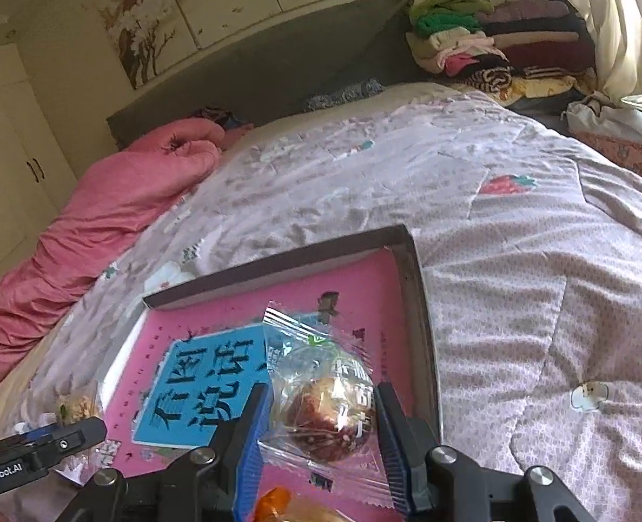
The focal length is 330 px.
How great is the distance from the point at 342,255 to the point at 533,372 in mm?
180

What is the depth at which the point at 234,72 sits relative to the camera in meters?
1.777

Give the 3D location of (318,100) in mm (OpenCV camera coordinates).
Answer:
(-13, -856, 1623)

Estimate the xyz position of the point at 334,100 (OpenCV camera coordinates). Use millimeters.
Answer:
(67, -836, 1584)

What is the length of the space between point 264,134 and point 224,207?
1.035 meters

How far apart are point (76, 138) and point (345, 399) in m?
3.103

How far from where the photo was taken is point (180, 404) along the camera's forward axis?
229mm

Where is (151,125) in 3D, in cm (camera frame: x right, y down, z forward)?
(-115.6, -97.8, 195.6)

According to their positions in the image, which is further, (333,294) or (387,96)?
(387,96)

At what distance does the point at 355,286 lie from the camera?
262 millimetres

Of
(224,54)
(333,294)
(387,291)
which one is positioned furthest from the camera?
(224,54)

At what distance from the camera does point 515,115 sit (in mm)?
594

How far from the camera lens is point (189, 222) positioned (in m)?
0.621

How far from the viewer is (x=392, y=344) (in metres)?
0.203

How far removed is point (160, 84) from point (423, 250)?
2.332 m

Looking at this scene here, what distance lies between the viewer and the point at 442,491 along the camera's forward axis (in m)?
0.058

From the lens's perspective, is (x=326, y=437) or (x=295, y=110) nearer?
(x=326, y=437)

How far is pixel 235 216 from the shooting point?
0.540m

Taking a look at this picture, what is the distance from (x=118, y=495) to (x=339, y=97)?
177.2 cm

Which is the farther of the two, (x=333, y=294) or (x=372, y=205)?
(x=372, y=205)

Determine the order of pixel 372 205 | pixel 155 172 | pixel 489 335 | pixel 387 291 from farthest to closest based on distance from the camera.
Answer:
1. pixel 155 172
2. pixel 372 205
3. pixel 387 291
4. pixel 489 335

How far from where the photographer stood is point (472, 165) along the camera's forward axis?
408 mm

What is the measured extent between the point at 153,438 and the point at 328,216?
32.2 centimetres
